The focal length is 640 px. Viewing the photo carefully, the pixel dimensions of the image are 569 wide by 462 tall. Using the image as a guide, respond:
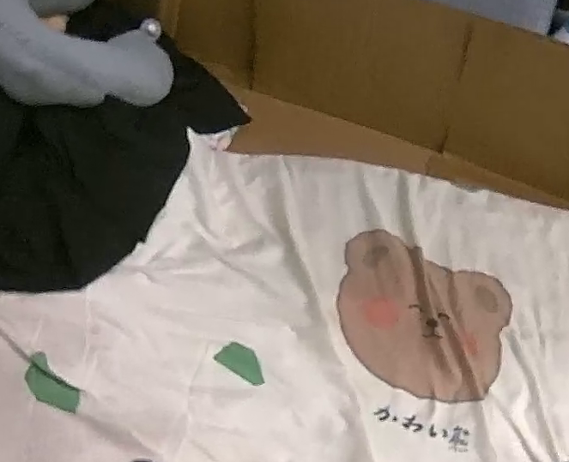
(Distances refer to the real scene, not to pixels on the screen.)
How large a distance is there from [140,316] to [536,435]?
0.440 m

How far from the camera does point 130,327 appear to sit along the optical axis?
64.4 cm

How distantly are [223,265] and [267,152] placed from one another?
206 mm

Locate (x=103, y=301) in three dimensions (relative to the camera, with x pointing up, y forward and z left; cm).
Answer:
(-7.1, 65.4, 19.3)

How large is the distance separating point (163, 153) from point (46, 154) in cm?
14.6

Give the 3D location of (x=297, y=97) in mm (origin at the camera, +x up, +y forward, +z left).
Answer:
(197, 920, -16)

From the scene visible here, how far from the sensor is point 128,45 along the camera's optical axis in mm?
790

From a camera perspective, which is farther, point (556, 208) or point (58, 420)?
point (556, 208)

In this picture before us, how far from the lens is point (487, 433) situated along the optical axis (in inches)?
24.03

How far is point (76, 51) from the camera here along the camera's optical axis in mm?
717

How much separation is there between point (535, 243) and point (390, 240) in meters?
0.200

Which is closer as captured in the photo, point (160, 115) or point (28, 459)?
point (28, 459)

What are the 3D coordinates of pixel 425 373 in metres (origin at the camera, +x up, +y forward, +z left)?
(-0.151, 0.652, -0.149)

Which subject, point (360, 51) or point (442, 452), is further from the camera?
point (360, 51)

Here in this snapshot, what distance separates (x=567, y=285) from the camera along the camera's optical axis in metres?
0.751

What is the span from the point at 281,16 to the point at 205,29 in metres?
0.121

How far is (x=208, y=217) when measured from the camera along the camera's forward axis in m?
0.757

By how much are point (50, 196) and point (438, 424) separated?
1.623ft

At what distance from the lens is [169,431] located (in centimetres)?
57.1

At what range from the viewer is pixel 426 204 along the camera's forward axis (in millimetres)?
803

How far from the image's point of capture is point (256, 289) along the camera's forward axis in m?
0.688
